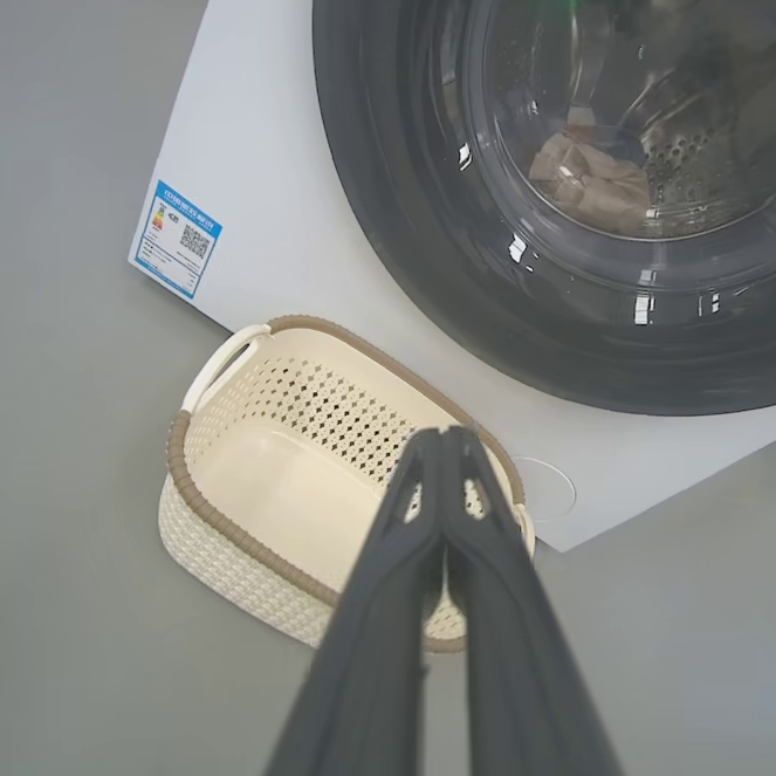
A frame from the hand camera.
Q: Edge to edge, how wide is the blue label sticker?
A: 71 millimeters
Q: Range to the blue label sticker?
A: 529 millimeters
Q: Could you estimate how far the washing machine is from the camera?
A: 415 millimeters
Q: The cream basket — depth?
A: 565 millimeters
